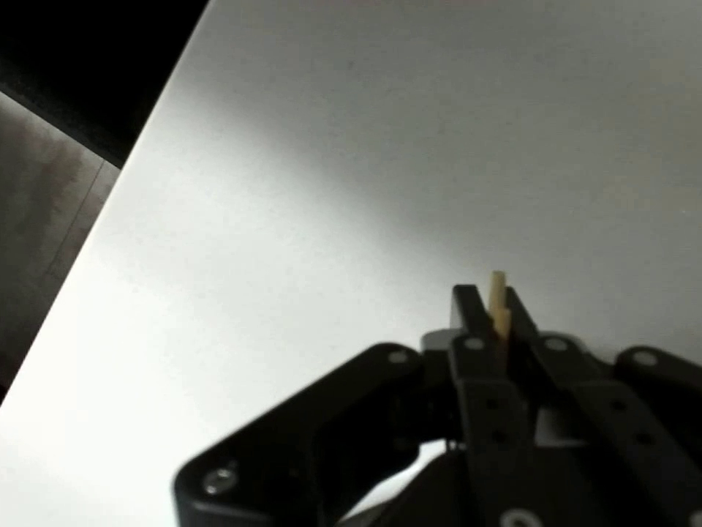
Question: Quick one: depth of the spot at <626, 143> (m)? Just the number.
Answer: 0.195

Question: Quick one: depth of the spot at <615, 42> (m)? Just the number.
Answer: 0.188

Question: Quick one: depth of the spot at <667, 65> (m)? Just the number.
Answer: 0.187

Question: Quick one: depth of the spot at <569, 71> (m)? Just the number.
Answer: 0.192

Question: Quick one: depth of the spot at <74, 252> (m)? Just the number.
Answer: 1.196

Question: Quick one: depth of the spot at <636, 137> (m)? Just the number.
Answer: 0.194

